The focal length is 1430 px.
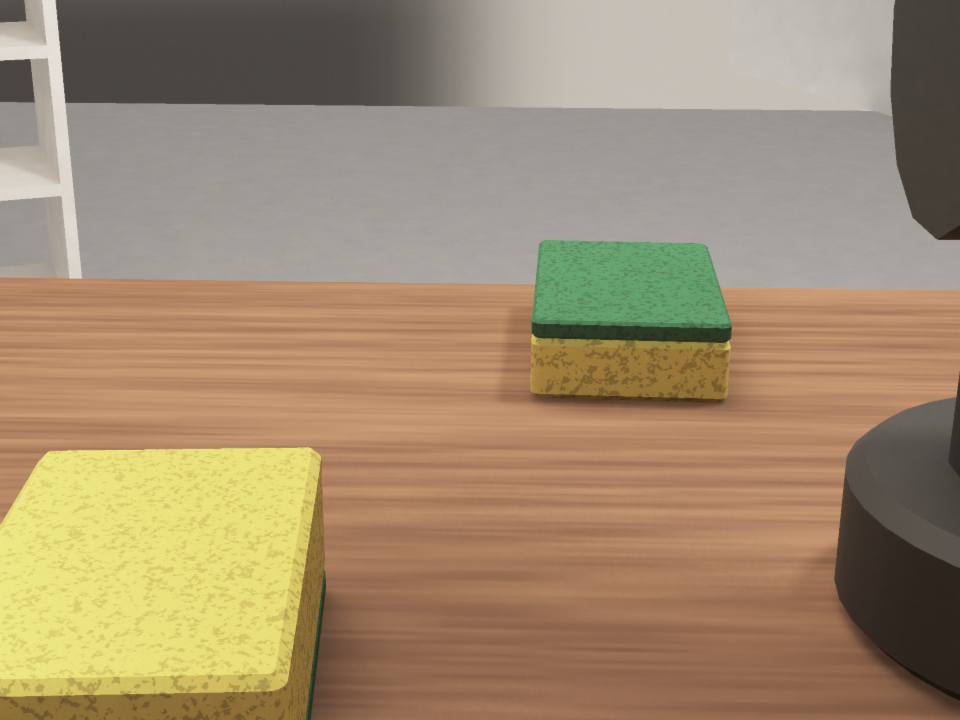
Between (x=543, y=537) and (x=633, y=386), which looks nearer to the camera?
(x=543, y=537)

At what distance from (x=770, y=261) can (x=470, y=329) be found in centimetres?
260.7

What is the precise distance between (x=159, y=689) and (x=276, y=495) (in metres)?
0.070

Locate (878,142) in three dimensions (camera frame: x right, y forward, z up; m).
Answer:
(1.178, 4.220, 0.643)

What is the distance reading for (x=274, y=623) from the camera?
24.7cm

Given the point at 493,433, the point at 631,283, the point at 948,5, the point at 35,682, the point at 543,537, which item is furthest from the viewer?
the point at 631,283

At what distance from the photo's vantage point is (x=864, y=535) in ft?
0.992

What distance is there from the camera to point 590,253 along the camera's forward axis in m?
0.504

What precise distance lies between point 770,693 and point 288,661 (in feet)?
0.350

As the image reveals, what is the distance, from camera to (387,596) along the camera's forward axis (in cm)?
32.8

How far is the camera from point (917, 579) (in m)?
0.287

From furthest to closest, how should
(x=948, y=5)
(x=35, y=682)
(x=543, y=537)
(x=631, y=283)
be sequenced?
(x=631, y=283)
(x=543, y=537)
(x=948, y=5)
(x=35, y=682)

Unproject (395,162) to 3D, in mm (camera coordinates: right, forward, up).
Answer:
(-233, 3932, 544)

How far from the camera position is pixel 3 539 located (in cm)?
27.6

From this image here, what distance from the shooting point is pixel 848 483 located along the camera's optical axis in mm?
313

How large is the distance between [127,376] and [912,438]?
9.89 inches

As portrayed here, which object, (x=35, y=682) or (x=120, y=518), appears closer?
(x=35, y=682)

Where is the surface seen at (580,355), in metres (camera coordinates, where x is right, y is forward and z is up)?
(0.031, 0.437, 0.001)

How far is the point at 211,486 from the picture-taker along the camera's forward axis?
29.9 cm

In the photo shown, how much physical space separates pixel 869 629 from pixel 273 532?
5.03 inches

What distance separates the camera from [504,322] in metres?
0.513

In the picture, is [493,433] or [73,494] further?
[493,433]

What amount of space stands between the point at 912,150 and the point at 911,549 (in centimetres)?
8.3
